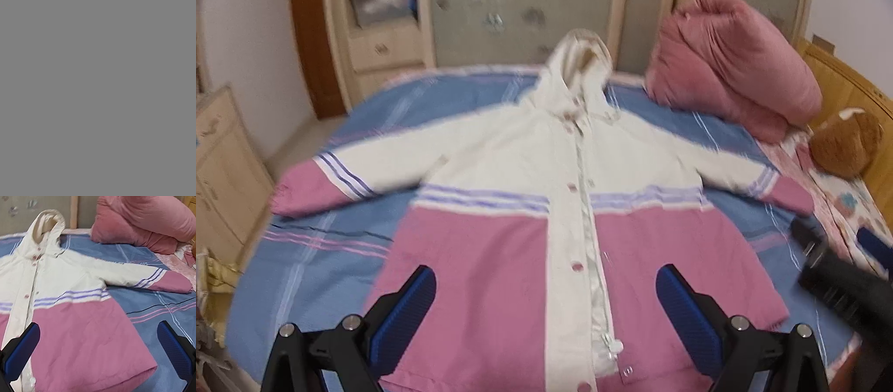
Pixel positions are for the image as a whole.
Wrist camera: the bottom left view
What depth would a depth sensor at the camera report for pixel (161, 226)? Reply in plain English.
Pixel (161, 226) sits about 0.670 m away.
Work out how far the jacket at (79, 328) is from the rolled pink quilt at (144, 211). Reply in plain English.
They're about 0.618 m apart.
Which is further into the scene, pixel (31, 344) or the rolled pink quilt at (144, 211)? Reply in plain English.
I'd go with the rolled pink quilt at (144, 211).
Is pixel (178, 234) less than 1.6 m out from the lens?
Yes.
